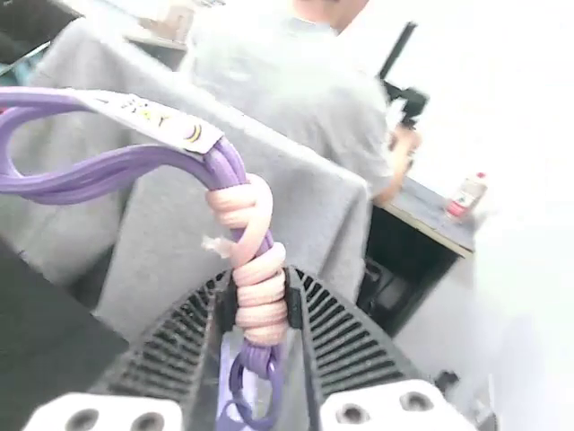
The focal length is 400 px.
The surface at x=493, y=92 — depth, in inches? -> It's about 74.8 in away.
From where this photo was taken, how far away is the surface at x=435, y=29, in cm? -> Depth: 197.1 cm.
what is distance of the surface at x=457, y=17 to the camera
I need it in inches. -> The camera is 75.8 in from the surface at x=457, y=17.
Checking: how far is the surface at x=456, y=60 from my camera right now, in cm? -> About 195.7 cm.
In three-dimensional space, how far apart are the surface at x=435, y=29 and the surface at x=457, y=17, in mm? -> About 107 mm, straight-line.
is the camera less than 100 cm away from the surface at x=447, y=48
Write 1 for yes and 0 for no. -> 0
